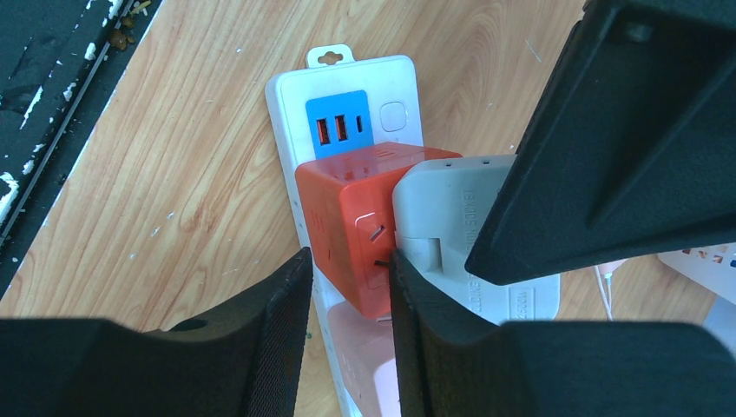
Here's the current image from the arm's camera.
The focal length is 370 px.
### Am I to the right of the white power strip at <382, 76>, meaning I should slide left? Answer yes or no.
No.

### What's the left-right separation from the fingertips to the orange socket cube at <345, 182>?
Left: 0.001 metres.

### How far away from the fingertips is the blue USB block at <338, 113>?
About 0.078 metres.

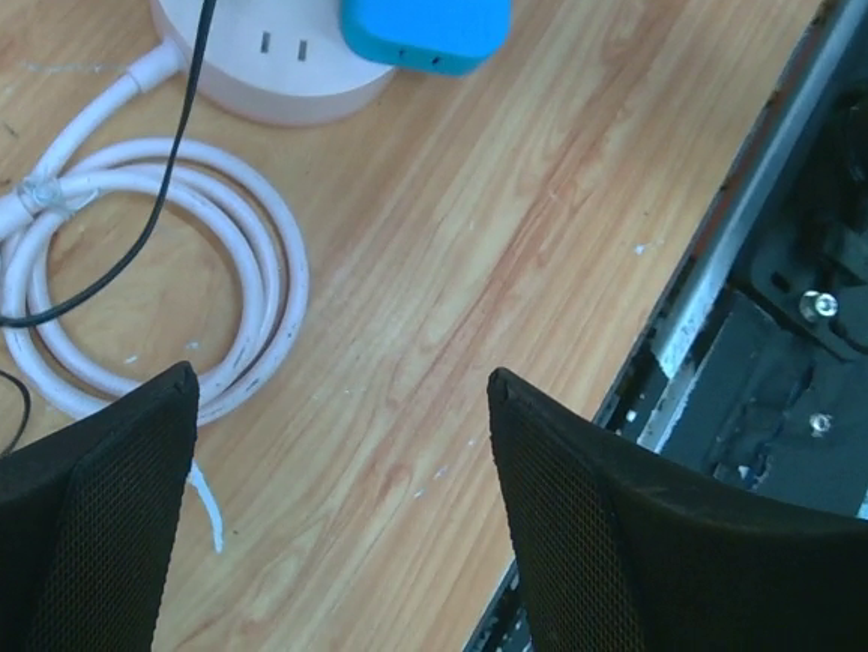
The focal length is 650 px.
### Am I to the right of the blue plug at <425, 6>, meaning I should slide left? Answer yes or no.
No.

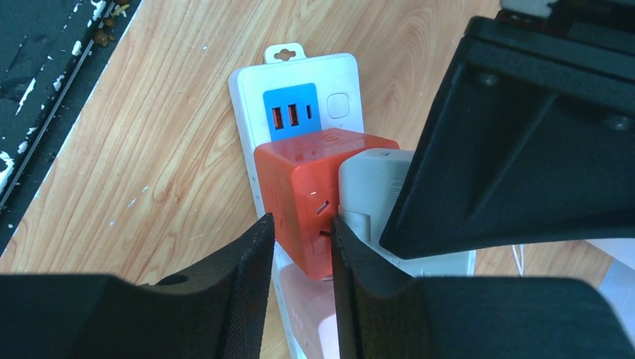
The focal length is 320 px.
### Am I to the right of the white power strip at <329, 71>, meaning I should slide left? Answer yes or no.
No.

